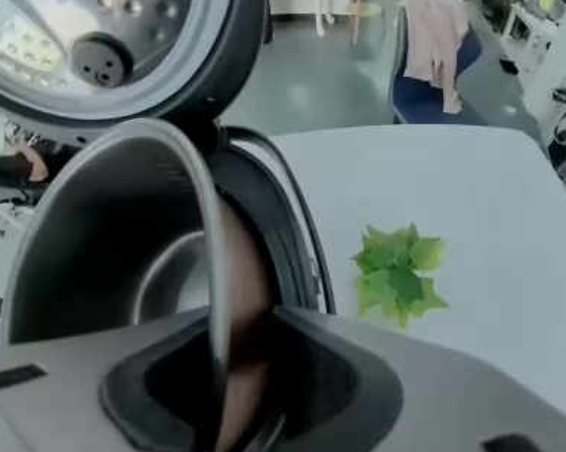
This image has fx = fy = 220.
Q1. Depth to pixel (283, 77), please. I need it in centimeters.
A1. 164.3 centimeters

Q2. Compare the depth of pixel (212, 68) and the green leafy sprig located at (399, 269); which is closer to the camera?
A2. pixel (212, 68)

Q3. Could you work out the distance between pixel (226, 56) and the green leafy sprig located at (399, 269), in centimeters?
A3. 23.3 centimeters

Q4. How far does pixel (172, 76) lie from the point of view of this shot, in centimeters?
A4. 11.6 centimeters

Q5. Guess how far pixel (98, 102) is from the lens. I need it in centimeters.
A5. 12.7 centimeters

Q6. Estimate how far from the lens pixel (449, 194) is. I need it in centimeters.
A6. 31.2 centimeters

